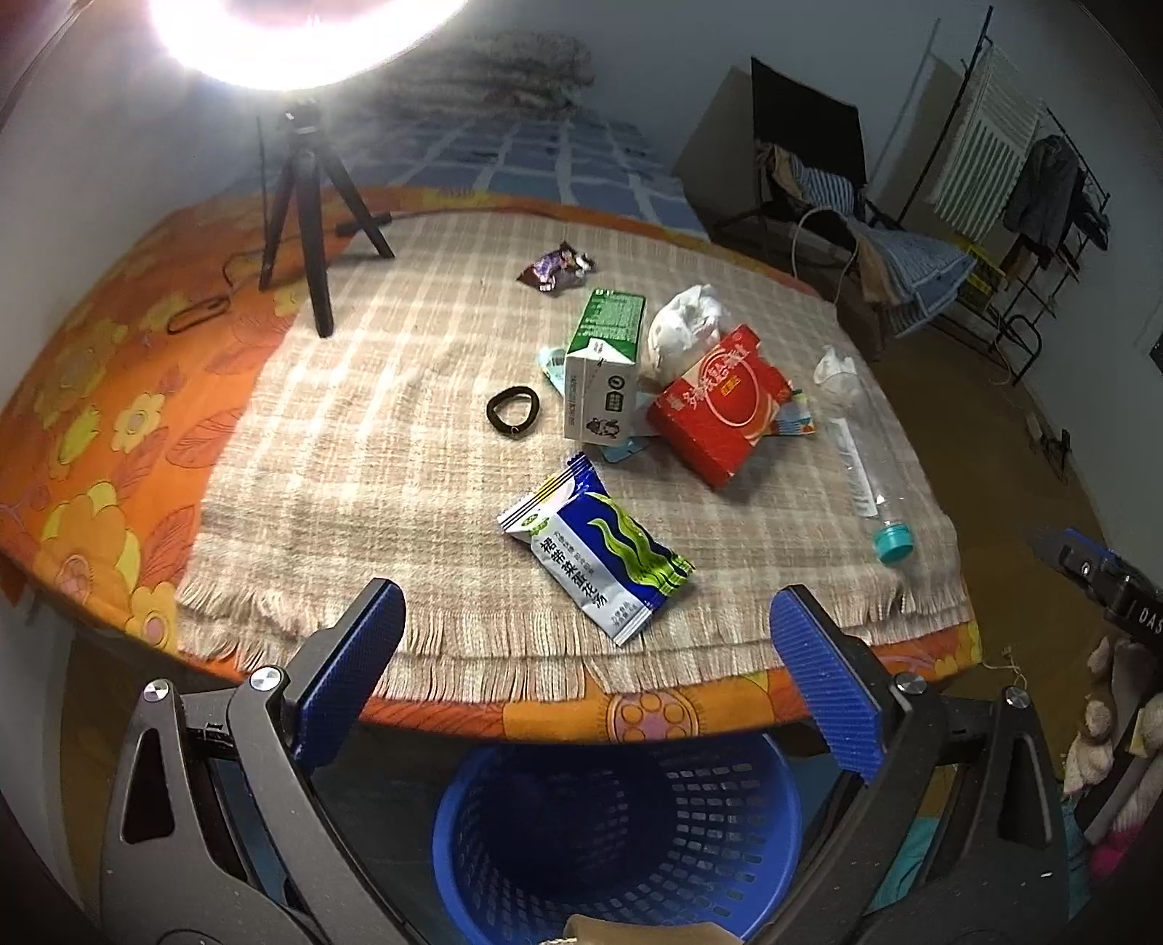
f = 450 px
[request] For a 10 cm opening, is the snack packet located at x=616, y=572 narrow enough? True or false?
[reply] true
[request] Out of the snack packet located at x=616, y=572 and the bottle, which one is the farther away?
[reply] the bottle
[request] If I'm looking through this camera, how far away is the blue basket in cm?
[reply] 35.2 cm
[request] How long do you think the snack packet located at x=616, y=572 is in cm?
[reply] 10.0 cm
